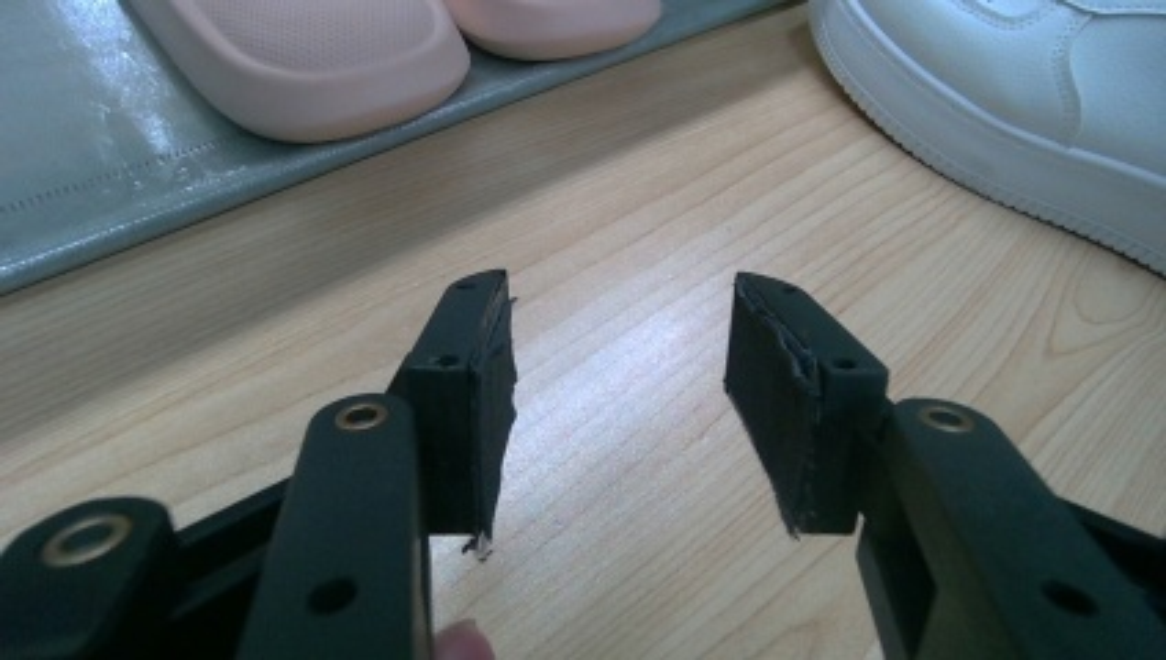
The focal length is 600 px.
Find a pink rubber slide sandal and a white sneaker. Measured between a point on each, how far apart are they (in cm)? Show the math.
Pink rubber slide sandal: at (317, 70), depth ≈ 18.0 cm
White sneaker: at (1010, 86), depth ≈ 22.8 cm
Offset in the image plane ≈ 24.6 cm
Depth offset = 22.8 - 18.0 = 4.8 cm
Distance = sqrt(offset in the image plane^2 + depth offset^2) = sqrt(24.6^2 + 4.8^2) = 25.1 cm
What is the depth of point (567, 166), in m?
0.23
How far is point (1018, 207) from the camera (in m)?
0.25
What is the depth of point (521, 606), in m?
0.14
